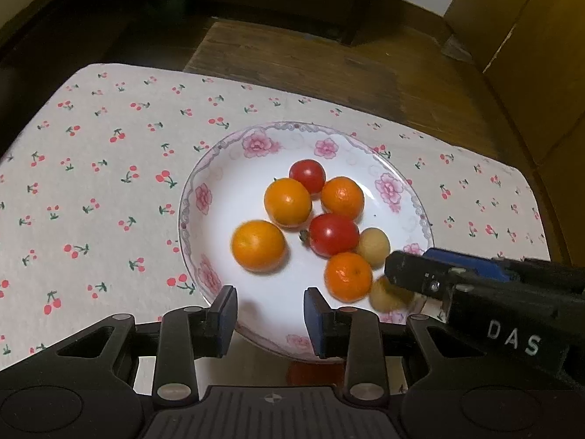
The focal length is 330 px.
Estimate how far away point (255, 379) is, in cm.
19.0
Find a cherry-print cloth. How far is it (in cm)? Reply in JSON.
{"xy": [70, 235], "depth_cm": 20.8}
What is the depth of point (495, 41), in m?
0.79
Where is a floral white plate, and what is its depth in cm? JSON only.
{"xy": [225, 185], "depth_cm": 24.0}
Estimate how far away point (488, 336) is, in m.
0.09
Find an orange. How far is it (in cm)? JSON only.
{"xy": [347, 272], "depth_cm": 20.2}
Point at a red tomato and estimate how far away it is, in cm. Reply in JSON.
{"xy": [308, 171], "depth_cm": 24.4}
